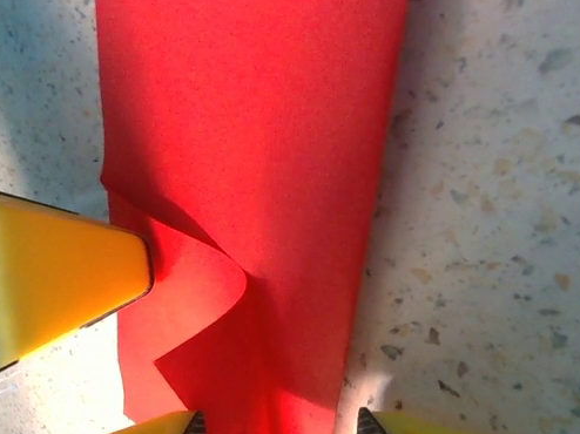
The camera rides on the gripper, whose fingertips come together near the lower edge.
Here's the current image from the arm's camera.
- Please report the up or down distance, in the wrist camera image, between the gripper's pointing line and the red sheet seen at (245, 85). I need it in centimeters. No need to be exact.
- 6 cm up
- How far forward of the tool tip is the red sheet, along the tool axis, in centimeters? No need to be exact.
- approx. 3 cm
